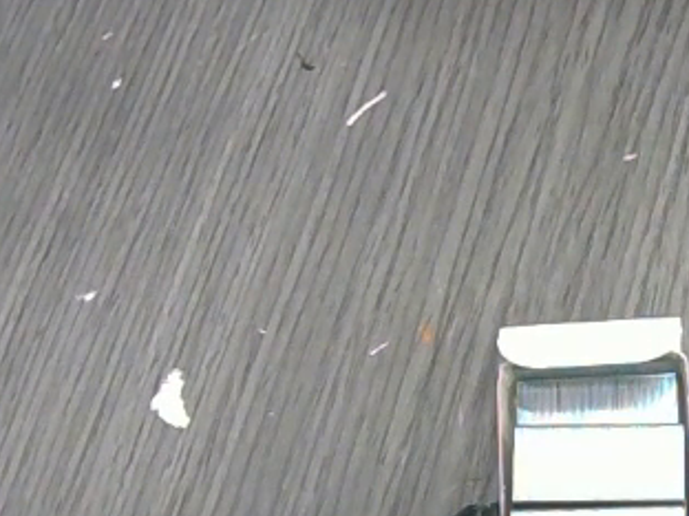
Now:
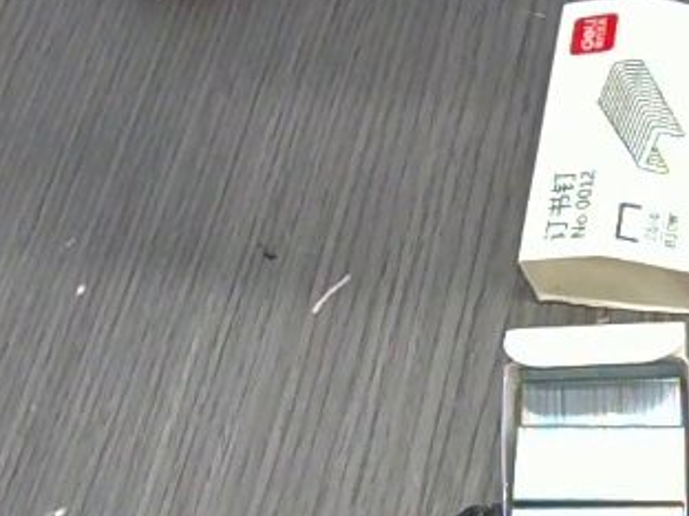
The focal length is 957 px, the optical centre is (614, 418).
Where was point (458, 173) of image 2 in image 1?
[498, 1]
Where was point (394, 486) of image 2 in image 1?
[417, 295]
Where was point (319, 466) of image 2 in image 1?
[345, 271]
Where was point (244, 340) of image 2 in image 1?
[277, 146]
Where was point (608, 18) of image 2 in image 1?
out of view
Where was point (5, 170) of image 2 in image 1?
out of view
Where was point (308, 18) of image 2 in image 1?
out of view
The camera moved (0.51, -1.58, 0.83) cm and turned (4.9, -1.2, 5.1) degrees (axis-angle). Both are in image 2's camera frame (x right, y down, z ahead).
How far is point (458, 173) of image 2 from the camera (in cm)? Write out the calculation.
Same point in image 1: (498, 1)
Lens distortion: small
Corrected for the turn = (498, 1) rotated by (-4.9, 1.2, -5.1) degrees = (490, 106)
Parallax in y = 106 - 173 = -67 px
Pixels from centre = 106 - 418 = -312 px
Depth = (focal length × move down - pixels from centre × move ahead) / parallax = (957 × (-1.58) - (-312) × 0.83) / (-67) = (-1512.06 - (-258.96)) / (-67) = -1253.1 / (-67) = 18.7 cm
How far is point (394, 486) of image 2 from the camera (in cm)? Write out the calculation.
Same point in image 1: (417, 295)
Lens distortion: small
Corrected for the turn = (417, 295) rotated by (-4.9, 1.2, -5.1) degrees = (433, 395)
Parallax in y = 395 - 486 = -91 px
Pixels from centre = 395 - 418 = -23 px
Depth = (focal length × move down - pixels from centre × move ahead) / parallax = (957 × (-1.58) - (-23) × 0.83) / (-91) = (-1512.06 - (-19.09)) / (-91) = -1492.97 / (-91) = 16.4 cm
